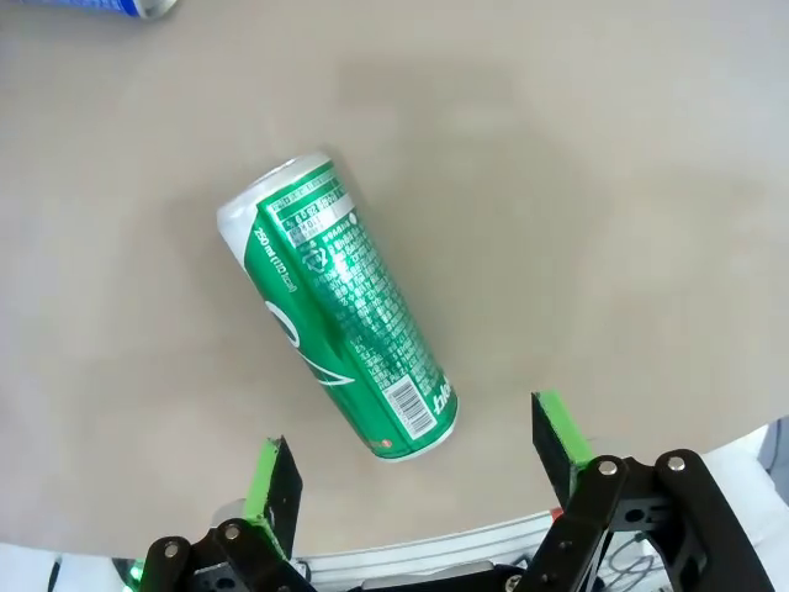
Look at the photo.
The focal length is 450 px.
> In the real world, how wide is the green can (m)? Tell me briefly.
Close to 0.049 m.
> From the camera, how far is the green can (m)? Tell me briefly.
About 0.171 m from the camera.
